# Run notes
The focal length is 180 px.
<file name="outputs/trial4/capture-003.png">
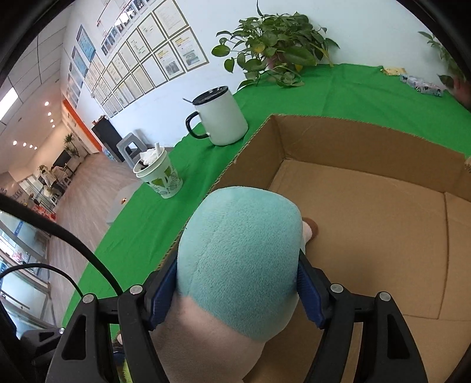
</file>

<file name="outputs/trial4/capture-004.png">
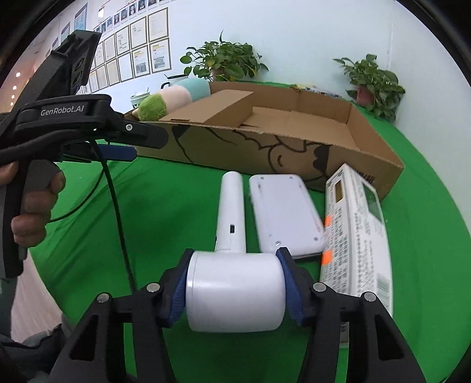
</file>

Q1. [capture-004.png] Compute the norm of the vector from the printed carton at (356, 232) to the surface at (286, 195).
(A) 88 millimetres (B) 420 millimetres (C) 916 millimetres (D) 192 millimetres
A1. (A)

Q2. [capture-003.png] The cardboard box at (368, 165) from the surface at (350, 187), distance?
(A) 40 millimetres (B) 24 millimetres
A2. (A)

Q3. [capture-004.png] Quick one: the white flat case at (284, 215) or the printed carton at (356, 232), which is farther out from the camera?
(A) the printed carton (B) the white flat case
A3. (B)

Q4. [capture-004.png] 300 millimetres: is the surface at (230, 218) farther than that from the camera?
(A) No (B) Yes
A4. (A)

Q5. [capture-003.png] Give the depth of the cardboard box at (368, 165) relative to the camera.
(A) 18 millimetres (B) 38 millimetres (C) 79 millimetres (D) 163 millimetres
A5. (D)

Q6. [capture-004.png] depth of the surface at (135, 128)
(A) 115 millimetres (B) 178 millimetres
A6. (A)

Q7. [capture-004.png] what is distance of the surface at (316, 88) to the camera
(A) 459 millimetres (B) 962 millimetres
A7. (B)

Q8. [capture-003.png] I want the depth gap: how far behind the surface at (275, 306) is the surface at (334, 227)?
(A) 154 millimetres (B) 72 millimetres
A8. (B)

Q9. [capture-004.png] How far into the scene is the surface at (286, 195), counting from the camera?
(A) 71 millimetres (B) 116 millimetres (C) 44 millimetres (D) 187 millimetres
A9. (D)

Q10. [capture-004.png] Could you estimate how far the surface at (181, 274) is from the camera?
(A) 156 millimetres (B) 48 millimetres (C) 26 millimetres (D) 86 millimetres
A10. (D)

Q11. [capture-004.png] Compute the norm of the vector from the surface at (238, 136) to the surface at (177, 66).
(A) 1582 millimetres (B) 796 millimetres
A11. (A)

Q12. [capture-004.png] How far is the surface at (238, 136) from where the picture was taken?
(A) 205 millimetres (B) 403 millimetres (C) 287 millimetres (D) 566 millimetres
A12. (A)

